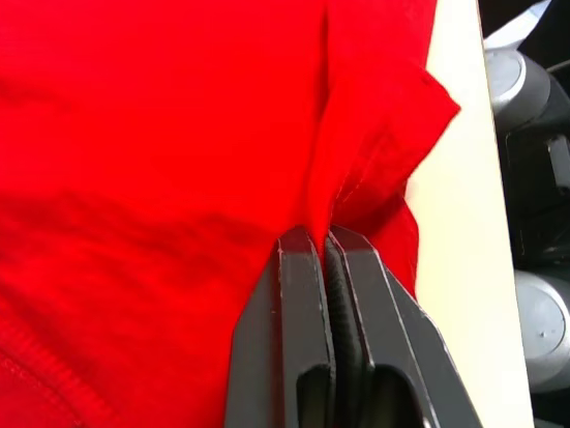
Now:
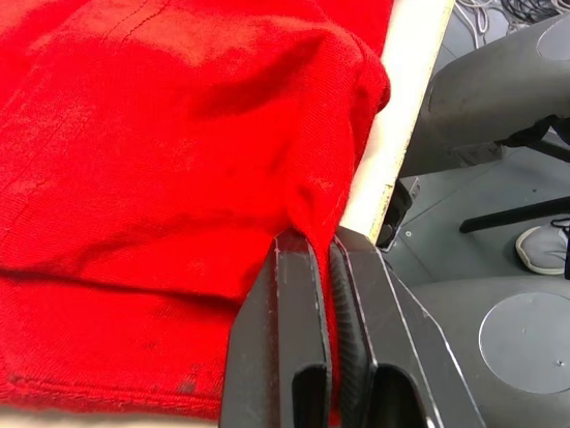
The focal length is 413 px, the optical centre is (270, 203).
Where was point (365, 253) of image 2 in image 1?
on the gripper
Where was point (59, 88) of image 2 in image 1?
hidden
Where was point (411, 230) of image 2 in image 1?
hidden
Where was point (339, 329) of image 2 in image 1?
on the gripper
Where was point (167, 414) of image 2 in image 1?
out of view
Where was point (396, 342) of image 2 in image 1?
on the gripper
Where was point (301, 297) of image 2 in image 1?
on the gripper
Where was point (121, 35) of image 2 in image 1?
hidden
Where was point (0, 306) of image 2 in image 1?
out of view
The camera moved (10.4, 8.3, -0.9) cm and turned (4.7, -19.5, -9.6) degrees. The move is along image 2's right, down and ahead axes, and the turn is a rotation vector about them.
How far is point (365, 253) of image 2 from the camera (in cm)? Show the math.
Match in image 1: it moves with the camera, so can't triangulate
Estimated depth ≈ 7.5 cm
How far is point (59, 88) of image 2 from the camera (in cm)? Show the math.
Match in image 1: hidden, so can't triangulate
Estimated depth ≈ 10.6 cm
